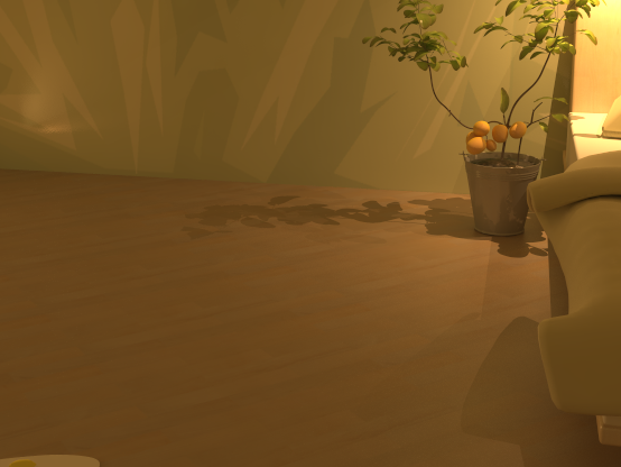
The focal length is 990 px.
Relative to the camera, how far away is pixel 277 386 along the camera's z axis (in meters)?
2.36

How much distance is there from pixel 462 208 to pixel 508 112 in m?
0.43

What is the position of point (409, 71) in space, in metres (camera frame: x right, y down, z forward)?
(0.39, -0.65, 3.96)

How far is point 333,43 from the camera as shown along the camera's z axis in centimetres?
398

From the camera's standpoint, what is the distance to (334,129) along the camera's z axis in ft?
13.4

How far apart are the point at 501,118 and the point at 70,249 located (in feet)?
5.74

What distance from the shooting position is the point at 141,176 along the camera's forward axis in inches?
170

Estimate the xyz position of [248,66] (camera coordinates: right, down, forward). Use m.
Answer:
(-0.26, -0.69, 4.09)

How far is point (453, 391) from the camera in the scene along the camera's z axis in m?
2.35

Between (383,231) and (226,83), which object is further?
(226,83)

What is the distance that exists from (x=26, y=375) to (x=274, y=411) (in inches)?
24.7

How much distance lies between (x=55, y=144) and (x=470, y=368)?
2.55m

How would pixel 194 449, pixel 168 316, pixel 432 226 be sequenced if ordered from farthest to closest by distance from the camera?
pixel 432 226 → pixel 168 316 → pixel 194 449

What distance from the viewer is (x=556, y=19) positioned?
3344mm

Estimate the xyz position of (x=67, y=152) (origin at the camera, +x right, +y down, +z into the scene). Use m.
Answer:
(-1.08, -0.36, 4.37)

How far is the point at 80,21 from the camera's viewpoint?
4187mm

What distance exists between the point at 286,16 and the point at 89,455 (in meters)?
2.39

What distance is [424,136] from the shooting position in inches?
158

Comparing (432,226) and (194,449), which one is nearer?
(194,449)

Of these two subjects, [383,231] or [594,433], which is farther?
[383,231]

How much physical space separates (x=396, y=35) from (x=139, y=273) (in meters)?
1.50

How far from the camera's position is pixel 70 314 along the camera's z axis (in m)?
2.77

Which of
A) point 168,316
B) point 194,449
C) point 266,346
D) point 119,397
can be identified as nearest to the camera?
point 194,449
